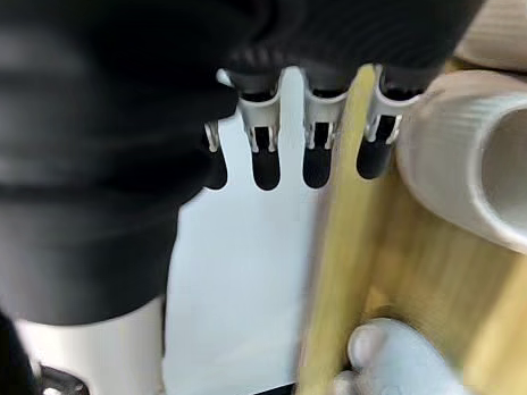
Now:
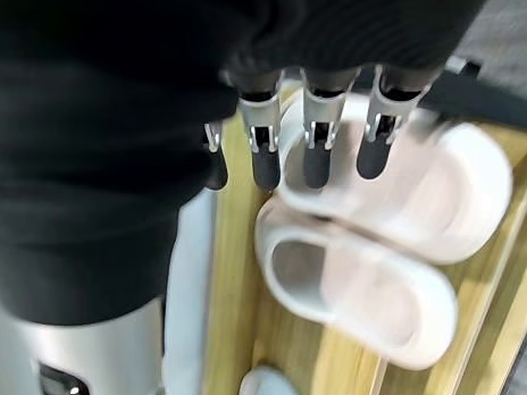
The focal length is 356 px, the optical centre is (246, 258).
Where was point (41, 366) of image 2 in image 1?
on the gripper
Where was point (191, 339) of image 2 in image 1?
[293, 278]
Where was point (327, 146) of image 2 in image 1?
on the gripper
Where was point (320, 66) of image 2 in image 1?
on the gripper
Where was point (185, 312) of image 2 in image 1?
[290, 246]
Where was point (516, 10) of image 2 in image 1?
out of view
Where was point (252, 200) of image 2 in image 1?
hidden
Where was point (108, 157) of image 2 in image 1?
on the gripper
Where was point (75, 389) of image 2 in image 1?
on the gripper
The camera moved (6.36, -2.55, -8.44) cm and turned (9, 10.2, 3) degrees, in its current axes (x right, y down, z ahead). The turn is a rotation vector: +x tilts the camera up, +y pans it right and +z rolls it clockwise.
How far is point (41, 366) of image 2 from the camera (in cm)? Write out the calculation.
Match in image 1: it moves with the camera, so can't triangulate
Depth ≈ 7.2 cm
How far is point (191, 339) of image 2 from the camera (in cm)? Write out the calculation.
Match in image 1: (293, 278)
Lens distortion: small
Without the rotation = (293, 278) rotated by (-9, -10.2, -3) degrees = (232, 334)
Shift in x = 232 − 191 = 41 px
Pixels from centre = 232 − 246 = -14 px
Depth = (focal length × move right − pixels from centre × move ahead) ÷ shift = (356 × 6.36 − (-14) × (-8.44)) ÷ 41 = (2264.16 − 118.16) ÷ 41 = 2146 ÷ 41 = 52.3 cm
